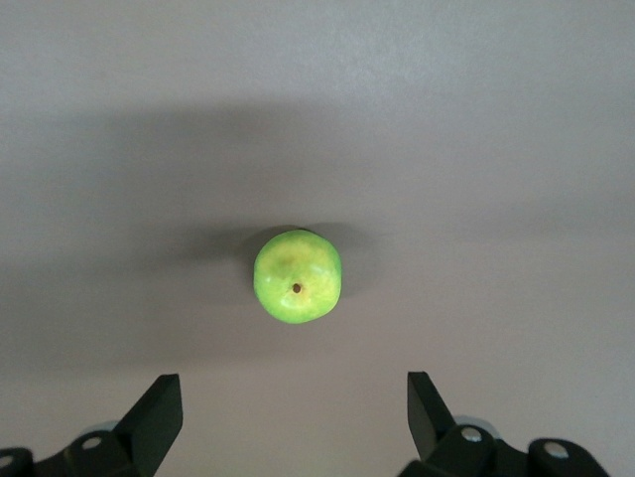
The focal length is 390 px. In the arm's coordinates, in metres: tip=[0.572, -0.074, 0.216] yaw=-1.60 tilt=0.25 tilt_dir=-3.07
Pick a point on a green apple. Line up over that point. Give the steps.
Green apple: at (299, 263)
Spot straight below the gripper: (299, 232)
Gap right in the picture: about -0.001 m
Gap up in the picture: about -0.018 m
Picture right, in the arm's axes = (cos(yaw), sin(yaw)) = (cos(-1.60), sin(-1.60)) = (-0.029, -1.000)
Picture up, in the arm's axes = (-sin(yaw), cos(yaw)) = (1.000, -0.029)
Move = gap right * picture right + gap up * picture up = -0.001 * (-0.029, -1.000) + (-0.018) * (1.000, -0.029) = (-0.018, 0.002) m
Goal = tip + move = (0.572, -0.074) + (-0.018, 0.002) = (0.554, -0.072) m
Distance to move = sqrt((-0.018)^2 + 0.002^2) = 0.018 m
Lined up already (within 0.02 m)? 0.018 < 0.02, so yes
